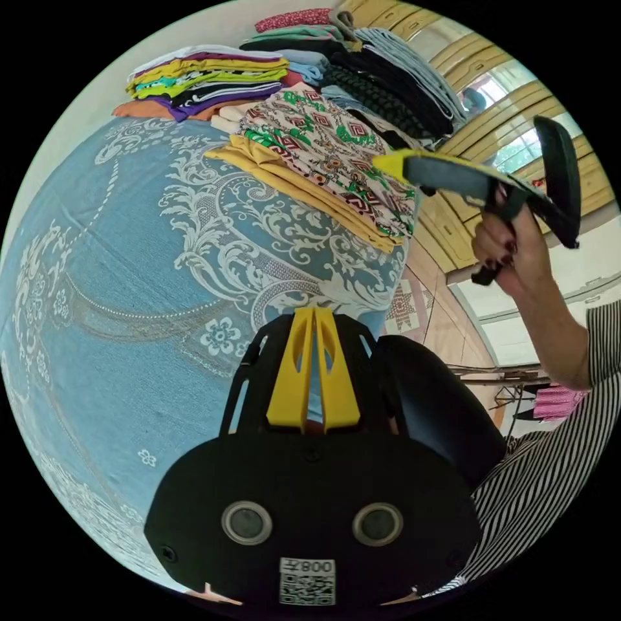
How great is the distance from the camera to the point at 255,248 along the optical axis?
0.242 meters

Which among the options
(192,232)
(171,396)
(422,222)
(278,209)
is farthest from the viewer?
(422,222)

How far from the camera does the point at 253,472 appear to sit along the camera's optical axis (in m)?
0.041

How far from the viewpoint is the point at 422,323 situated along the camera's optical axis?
1.268 metres

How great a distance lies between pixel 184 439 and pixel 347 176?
17.80 inches

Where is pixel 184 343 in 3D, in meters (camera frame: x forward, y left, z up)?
(0.191, 0.160, -0.033)

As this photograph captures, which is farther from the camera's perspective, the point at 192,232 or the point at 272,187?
the point at 272,187

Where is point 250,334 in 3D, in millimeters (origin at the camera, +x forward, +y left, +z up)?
(222, 80, -22)

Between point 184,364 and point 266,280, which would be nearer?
point 184,364

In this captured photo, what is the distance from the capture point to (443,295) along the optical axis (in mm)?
1467

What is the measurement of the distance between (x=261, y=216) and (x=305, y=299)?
0.149m

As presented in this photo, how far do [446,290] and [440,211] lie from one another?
2.595 ft

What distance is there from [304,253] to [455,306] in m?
1.967

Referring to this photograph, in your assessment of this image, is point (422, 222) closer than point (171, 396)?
No

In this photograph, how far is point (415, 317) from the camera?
124.1 cm

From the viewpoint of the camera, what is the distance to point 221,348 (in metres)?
0.208

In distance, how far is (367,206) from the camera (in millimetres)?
256

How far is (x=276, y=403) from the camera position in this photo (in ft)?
0.217

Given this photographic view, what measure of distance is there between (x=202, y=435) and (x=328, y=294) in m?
0.259

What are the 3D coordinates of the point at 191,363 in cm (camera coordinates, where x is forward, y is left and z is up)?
(19.1, 14.9, -5.7)

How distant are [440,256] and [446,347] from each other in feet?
2.726

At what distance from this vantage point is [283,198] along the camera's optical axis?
272mm

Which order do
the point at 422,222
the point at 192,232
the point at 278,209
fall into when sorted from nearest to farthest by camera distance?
the point at 192,232 → the point at 278,209 → the point at 422,222
